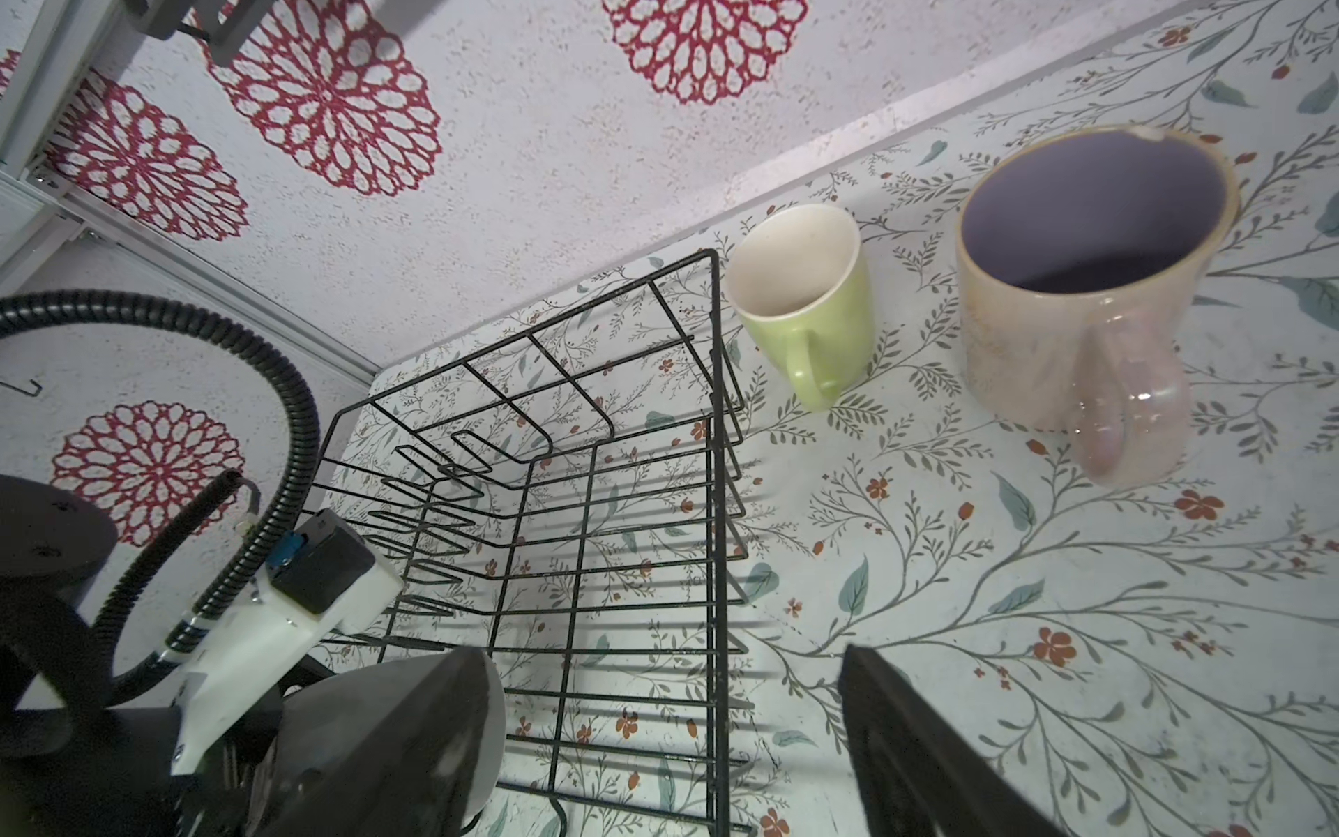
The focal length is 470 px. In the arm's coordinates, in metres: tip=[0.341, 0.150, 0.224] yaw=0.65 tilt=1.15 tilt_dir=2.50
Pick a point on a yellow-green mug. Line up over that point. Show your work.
Yellow-green mug: pixel (803, 313)
Spot straight below the gripper: (881, 731)
Gap right in the image ≈ 0.024 m (measured parallel to the ground, though from here the point appears left of the landing spot)
Gap up in the image ≈ 0.177 m
Image right, in the arm's axes = (cos(yaw), sin(yaw)) = (cos(0.65), sin(0.65)) = (0.796, 0.605)
Image up, in the arm's axes = (-sin(yaw), cos(yaw)) = (-0.605, 0.796)
Move = gap right × image right + gap up × image up = 0.024 × (0.796, 0.605) + 0.177 × (-0.605, 0.796) = (-0.088, 0.155) m
Target = tip + move = (0.341, 0.150) + (-0.088, 0.155) = (0.253, 0.305) m
Length of the move = √((-0.088)² + 0.155²) = 0.178 m
Lined up to begin with (within 0.02 m)? 0.178 ≥ 0.02, so no
